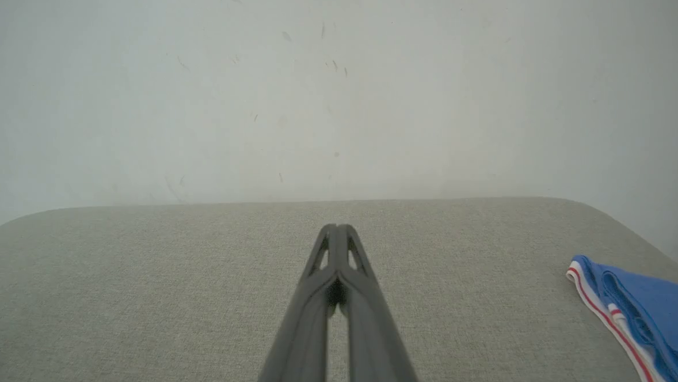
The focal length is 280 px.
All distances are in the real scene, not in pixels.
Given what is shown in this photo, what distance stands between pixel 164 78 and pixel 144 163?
0.689ft

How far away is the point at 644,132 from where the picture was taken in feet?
1.635

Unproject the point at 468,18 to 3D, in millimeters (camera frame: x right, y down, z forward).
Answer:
(201, -269, 439)

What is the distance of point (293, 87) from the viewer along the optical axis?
1.690 feet

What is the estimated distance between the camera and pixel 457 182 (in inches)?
22.99

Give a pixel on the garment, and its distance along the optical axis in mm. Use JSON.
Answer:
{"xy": [651, 311], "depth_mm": 199}

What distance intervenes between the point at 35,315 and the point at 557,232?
0.593 metres

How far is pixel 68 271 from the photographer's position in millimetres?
327

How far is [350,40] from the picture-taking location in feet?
1.538

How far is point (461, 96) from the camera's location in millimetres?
499

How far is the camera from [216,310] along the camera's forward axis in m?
0.266

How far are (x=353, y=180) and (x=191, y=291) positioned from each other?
1.254 ft

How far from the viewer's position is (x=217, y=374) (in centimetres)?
21.2

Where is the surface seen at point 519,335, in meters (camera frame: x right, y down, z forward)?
(0.148, 0.119, 0.227)

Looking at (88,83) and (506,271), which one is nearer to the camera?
(506,271)

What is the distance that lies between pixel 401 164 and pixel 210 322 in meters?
0.438

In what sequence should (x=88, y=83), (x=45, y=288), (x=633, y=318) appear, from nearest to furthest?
1. (x=633, y=318)
2. (x=45, y=288)
3. (x=88, y=83)

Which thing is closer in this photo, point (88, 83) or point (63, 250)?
point (63, 250)
